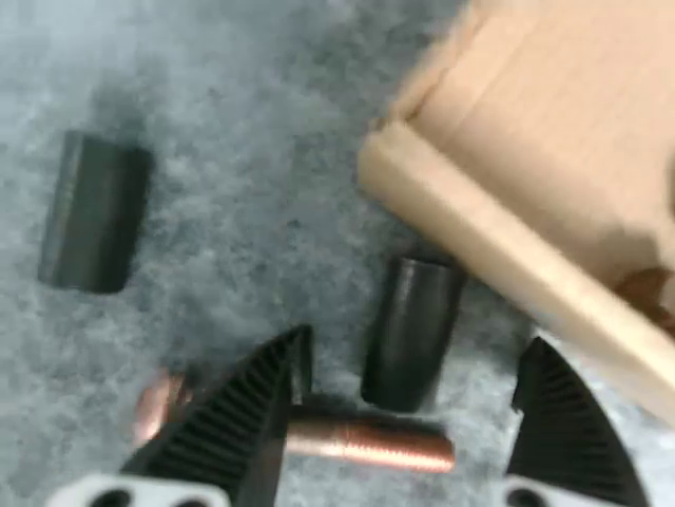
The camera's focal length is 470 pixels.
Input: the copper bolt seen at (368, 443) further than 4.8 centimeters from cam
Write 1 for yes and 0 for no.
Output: 1
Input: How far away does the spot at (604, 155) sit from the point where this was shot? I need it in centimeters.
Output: 11.4
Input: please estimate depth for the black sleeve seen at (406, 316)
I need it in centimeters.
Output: 10.2
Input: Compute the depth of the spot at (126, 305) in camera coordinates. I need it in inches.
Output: 4.5
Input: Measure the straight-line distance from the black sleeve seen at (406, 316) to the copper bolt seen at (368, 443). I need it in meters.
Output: 0.032
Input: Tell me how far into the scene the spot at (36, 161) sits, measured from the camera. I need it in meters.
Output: 0.114
